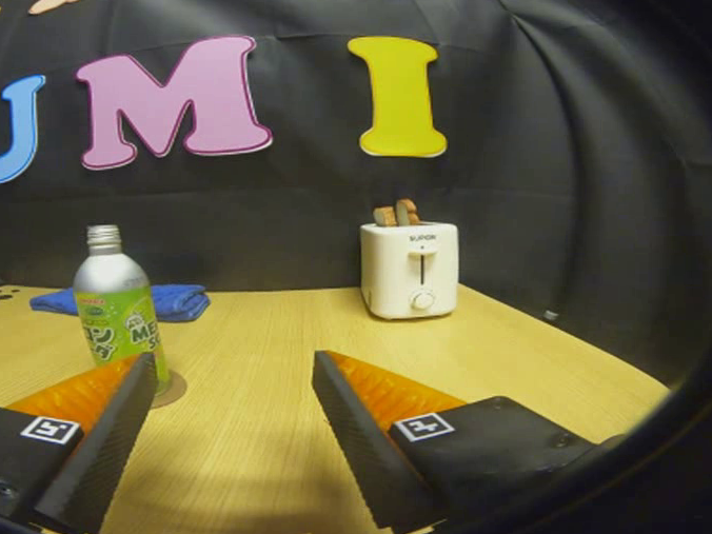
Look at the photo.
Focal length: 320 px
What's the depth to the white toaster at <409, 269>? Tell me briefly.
Around 0.449 m.

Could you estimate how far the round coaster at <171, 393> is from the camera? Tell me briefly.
0.231 m.

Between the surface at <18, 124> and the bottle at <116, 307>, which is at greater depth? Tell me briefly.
Farther: the surface at <18, 124>

